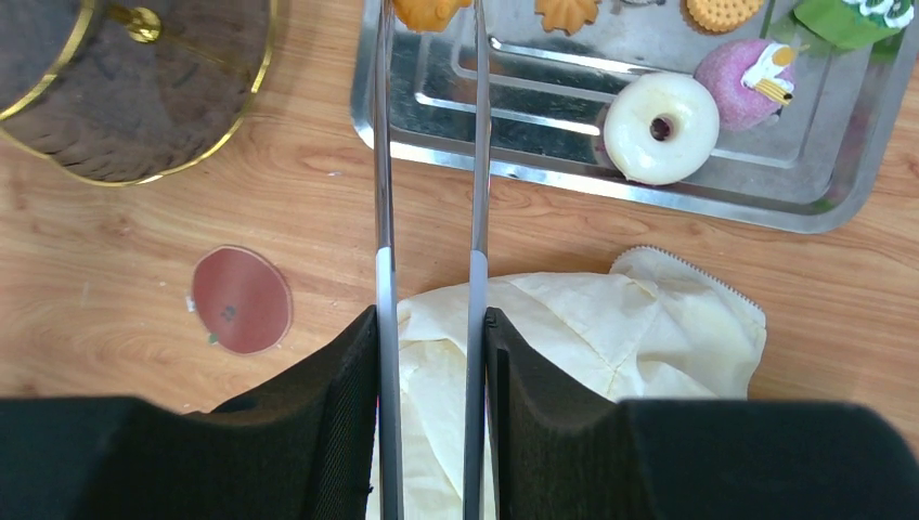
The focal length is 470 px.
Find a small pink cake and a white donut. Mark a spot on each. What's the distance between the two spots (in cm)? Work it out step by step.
Small pink cake: pixel (745, 107), depth ~ 28.2 cm
White donut: pixel (664, 102), depth ~ 28.3 cm
Offset in the image plane ~ 4.9 cm
Depth offset = 28.3 - 28.2 = 0.1 cm
Total distance = sqrt(offset in the image plane**2 + depth offset**2) = sqrt(4.9**2 + 0.1**2) = 4.9 cm
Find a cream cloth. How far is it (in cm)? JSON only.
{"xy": [649, 330], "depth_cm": 26.5}
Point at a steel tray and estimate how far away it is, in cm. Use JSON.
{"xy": [786, 176], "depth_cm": 31.2}
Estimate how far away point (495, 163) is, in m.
0.323
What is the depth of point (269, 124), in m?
0.345
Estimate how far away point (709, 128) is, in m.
0.282
